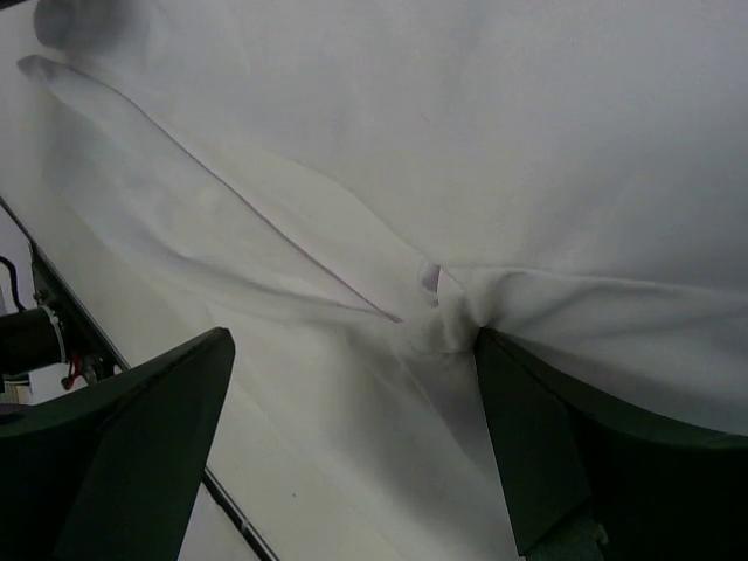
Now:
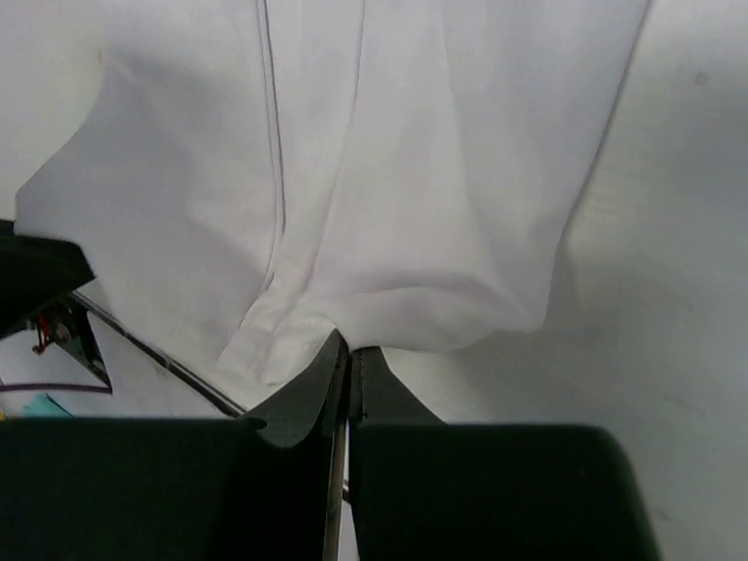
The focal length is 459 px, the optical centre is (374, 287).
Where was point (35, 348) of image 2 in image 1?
[64, 380]
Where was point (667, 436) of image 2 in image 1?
out of view
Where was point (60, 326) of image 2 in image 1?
[89, 369]
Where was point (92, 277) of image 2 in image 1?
moved
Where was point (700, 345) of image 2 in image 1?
out of view
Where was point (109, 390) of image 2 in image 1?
hidden
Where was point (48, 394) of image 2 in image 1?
hidden
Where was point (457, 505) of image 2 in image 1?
on the gripper
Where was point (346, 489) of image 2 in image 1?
on the gripper
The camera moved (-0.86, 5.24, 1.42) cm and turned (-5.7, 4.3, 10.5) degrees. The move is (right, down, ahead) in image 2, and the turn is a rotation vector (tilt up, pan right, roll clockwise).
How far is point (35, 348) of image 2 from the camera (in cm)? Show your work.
Same point in image 1: (64, 380)
Lens distortion: small
Corrected for the turn = (64, 380) rotated by (5.7, -4.3, -10.5) degrees = (38, 397)
Shift in y = 397 - 348 = 49 px
Pixels from centre = 397 - 287 = 110 px
Depth = (focal length * move down - pixels from centre * move ahead) / shift = (459 * 5.24 - 110 * 1.42) / 49 = (2405.16 - 156.2) / 49 = 2248.96 / 49 = 45.9 cm
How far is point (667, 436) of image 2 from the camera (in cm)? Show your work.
Same point in image 1: out of view, so can't triangulate
Depth by eye ≈ 15.2 cm
